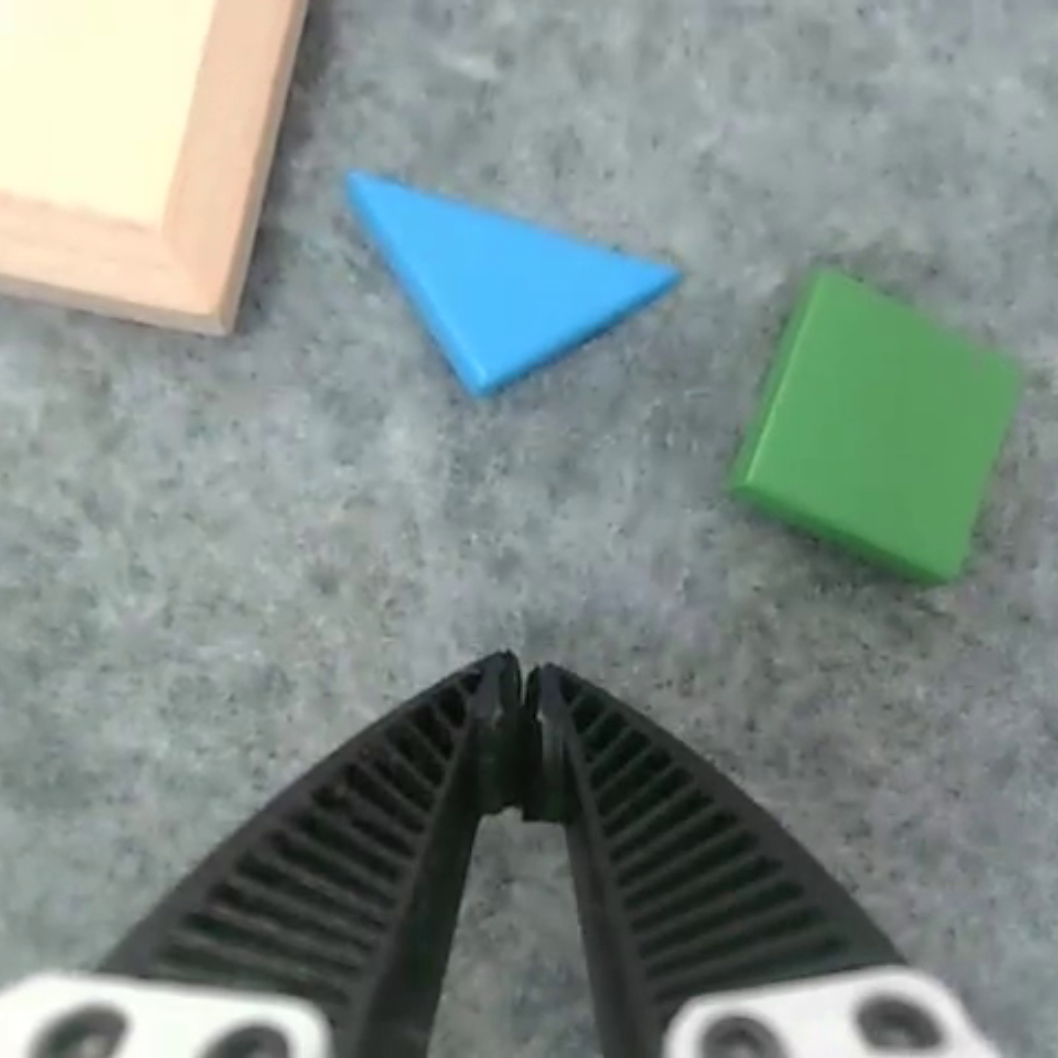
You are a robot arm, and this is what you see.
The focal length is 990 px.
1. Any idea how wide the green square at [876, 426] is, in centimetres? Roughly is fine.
Maybe 4 centimetres.
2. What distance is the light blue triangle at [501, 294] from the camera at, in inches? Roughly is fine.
It's about 5 inches away.
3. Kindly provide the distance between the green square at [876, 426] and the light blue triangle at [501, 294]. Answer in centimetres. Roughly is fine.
Somewhere around 6 centimetres.
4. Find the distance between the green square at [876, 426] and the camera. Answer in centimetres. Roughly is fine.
Roughly 14 centimetres.
